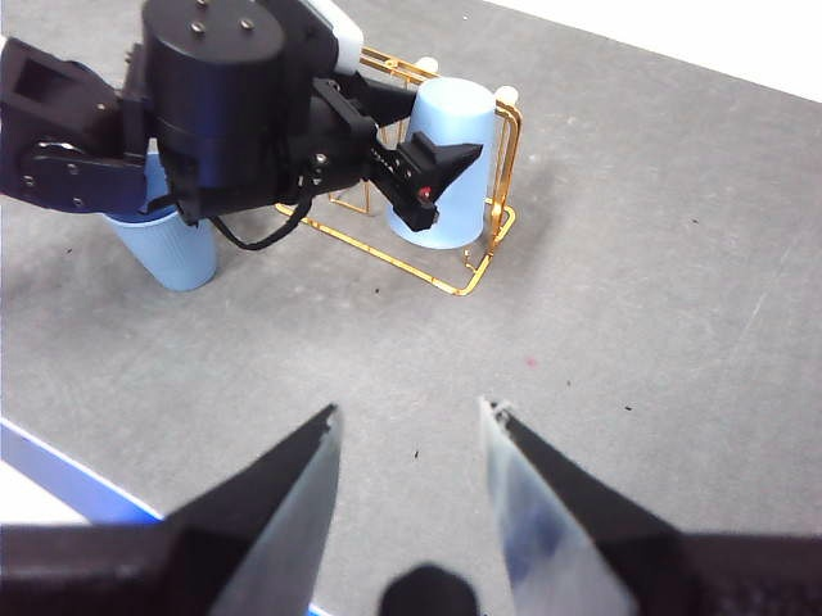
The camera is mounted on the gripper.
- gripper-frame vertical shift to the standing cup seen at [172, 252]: down by 6 cm
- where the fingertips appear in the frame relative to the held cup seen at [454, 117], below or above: below
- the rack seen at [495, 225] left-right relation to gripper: right
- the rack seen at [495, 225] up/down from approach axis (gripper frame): down by 5 cm
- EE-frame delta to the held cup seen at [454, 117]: right by 2 cm, then up by 5 cm, then forward by 26 cm
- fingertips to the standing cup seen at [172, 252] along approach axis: 35 cm
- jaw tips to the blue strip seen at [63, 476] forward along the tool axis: 25 cm
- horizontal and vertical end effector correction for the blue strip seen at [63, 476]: left by 27 cm, then down by 21 cm
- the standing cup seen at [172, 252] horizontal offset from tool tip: left by 21 cm
